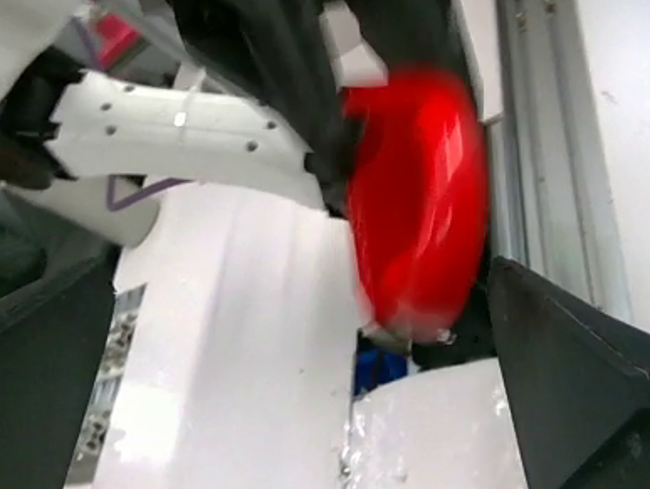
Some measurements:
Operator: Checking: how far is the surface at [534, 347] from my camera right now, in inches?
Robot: About 4.7 in.
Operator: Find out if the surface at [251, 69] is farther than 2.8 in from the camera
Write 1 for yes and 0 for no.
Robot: 1
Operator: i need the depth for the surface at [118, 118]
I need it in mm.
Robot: The surface at [118, 118] sits about 422 mm away.
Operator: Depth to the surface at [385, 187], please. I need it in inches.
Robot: Maybe 4.6 in.
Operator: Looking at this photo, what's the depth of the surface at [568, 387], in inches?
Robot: Roughly 4.0 in.
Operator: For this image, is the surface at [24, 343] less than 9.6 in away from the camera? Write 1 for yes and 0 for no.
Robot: 1
